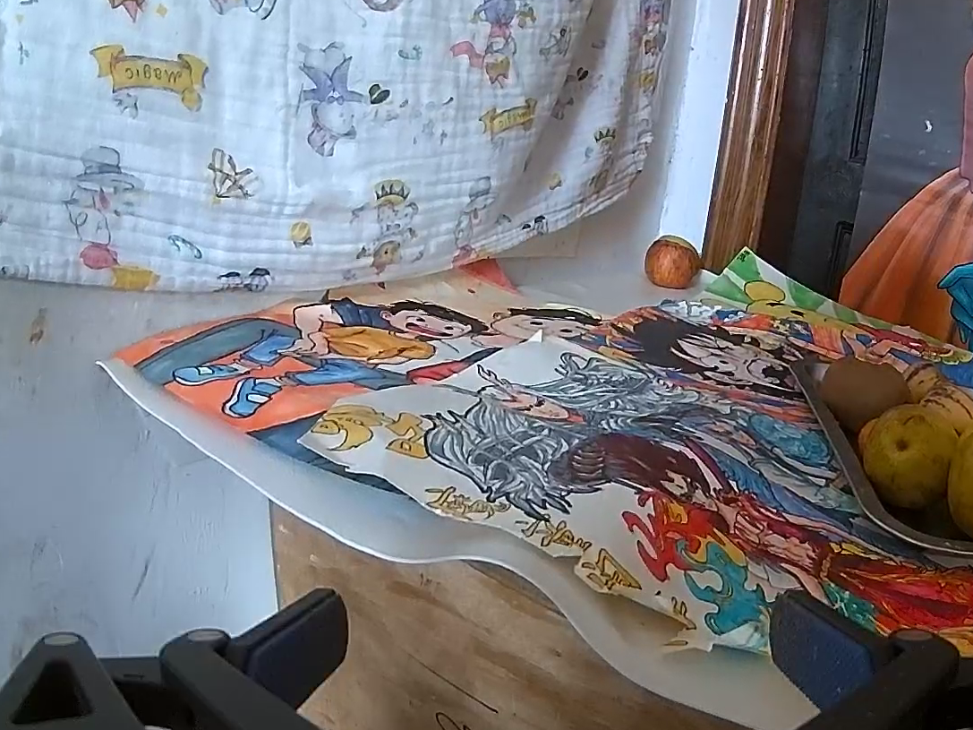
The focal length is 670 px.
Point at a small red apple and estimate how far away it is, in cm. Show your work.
Pixel: (672, 261)
Edge pixels: (646, 251), (697, 276)
Size in pixels = sqrt((697 - 646)^2 + (276 - 251)^2) = 57 px
True size ≈ 6.8 cm
Distance = focal length * true size / size in pixels = 670 * 6.8 / 57 = 79.9 cm
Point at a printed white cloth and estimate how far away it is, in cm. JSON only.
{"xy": [241, 38], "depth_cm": 29.6}
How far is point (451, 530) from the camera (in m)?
0.211
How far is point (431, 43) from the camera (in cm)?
40.4
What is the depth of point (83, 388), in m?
0.314
